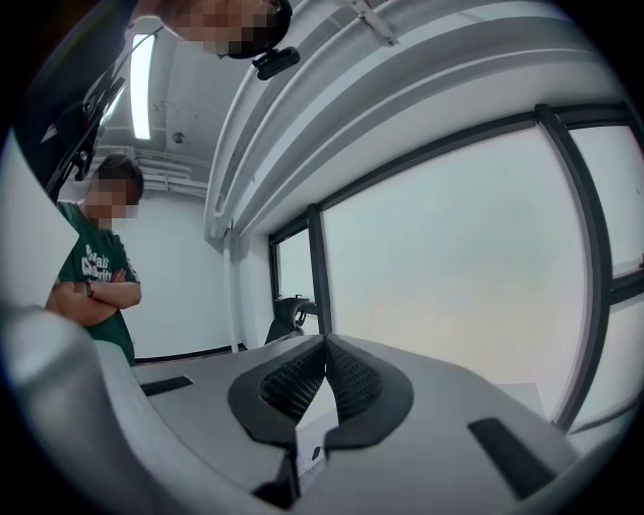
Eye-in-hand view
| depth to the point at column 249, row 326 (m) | 2.00 |
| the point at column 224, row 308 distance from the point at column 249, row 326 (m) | 0.72 |
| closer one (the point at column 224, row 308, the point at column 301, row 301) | point at column 301, row 301 |
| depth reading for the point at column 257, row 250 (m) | 1.91 |
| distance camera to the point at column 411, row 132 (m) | 0.59 |
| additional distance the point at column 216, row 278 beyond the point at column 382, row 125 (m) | 1.74 |
